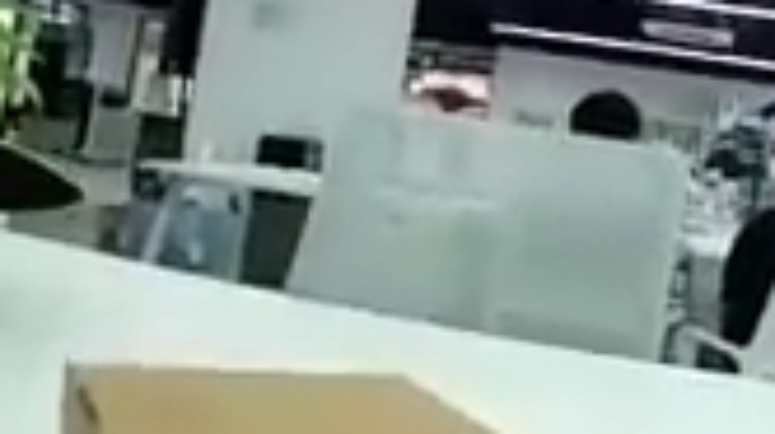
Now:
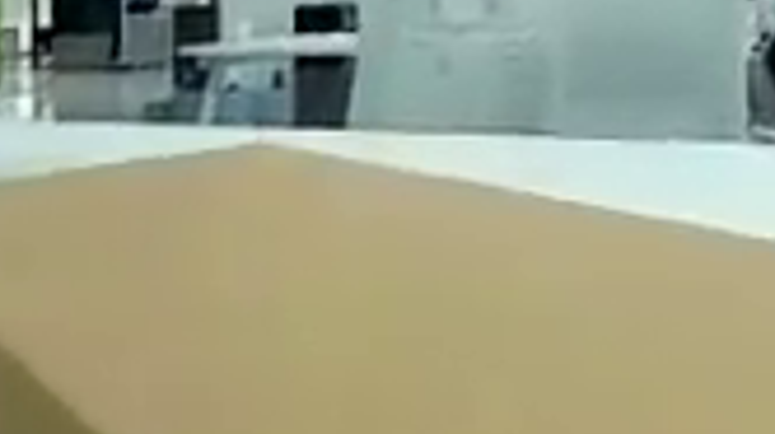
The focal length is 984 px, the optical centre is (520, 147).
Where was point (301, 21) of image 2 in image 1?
[264, 151]
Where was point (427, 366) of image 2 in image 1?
out of view
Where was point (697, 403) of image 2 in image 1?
out of view
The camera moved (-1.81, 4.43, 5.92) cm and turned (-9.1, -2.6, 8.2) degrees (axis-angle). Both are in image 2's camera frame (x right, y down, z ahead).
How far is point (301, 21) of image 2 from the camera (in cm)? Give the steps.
Match in image 1: (264, 151)
Lens distortion: small
Without the rotation = (264, 151) rotated by (9.1, 2.6, -8.2) degrees = (301, 28)
Disparity in y = 28 - 21 = 7 px, too small to triangulate
Depth by eye ≈ 470.6 cm
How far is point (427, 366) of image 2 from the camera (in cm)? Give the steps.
Match in image 1: out of view, so can't triangulate
Depth by eye ≈ 14.2 cm
